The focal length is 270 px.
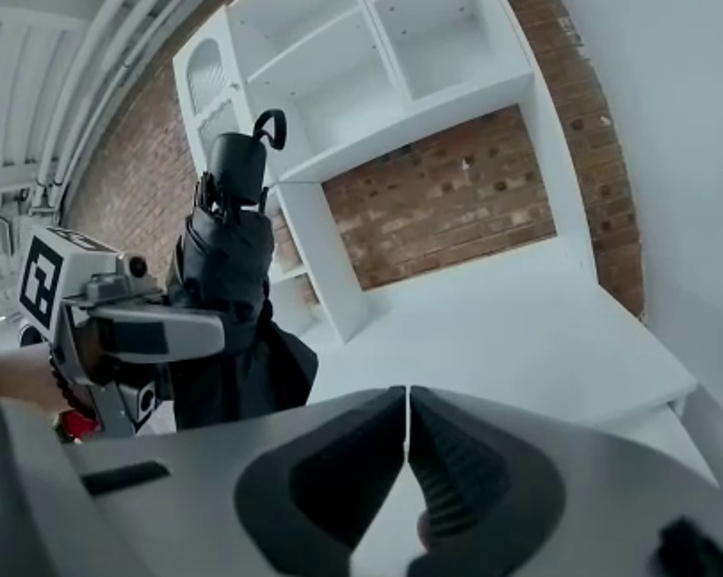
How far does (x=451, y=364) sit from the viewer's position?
0.51m

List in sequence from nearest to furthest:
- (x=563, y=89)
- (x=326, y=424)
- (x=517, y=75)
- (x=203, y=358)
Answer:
(x=326, y=424) < (x=203, y=358) < (x=517, y=75) < (x=563, y=89)

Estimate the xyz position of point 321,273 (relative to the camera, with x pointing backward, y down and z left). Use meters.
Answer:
(-0.812, -0.044, 0.121)

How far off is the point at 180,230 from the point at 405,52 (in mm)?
1474

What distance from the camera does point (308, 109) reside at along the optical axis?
84.0 cm

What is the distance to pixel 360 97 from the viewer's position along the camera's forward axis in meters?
0.76

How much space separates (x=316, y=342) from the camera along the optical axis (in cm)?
92.5

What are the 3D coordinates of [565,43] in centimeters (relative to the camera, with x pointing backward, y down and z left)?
(-50.0, -79.4, -64.1)

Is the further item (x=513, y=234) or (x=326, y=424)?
(x=513, y=234)

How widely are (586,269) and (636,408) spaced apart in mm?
403

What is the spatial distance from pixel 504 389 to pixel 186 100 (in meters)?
1.22

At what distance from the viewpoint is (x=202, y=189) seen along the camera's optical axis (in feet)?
0.55

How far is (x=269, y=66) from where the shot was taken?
24.01 inches

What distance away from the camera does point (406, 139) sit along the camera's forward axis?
0.71 metres

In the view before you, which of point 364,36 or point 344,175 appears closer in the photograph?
point 364,36

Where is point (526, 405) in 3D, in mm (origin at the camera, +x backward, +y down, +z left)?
(-329, 174, -227)

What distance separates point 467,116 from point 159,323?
0.82 metres

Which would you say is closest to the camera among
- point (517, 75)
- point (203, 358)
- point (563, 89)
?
point (203, 358)

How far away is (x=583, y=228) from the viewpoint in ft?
1.50

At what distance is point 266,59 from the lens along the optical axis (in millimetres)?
725

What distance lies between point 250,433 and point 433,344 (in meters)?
0.57

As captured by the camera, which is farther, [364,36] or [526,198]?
[526,198]

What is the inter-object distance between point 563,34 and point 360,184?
0.91 meters
